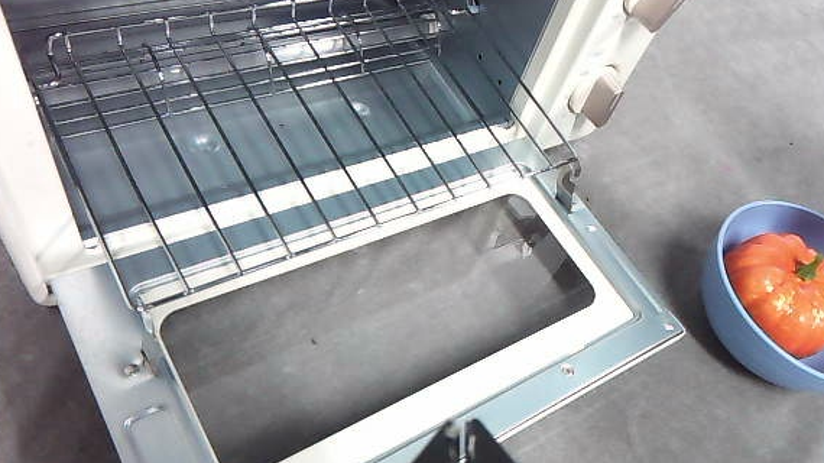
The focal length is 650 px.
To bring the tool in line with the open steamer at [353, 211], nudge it left.
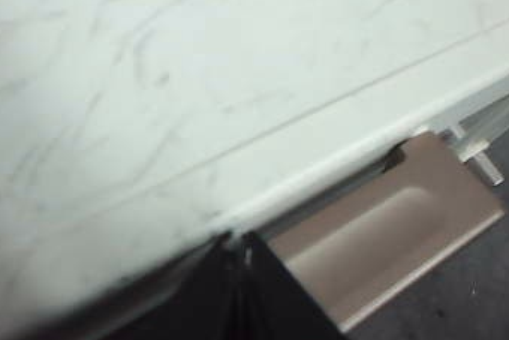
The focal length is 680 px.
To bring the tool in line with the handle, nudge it right.
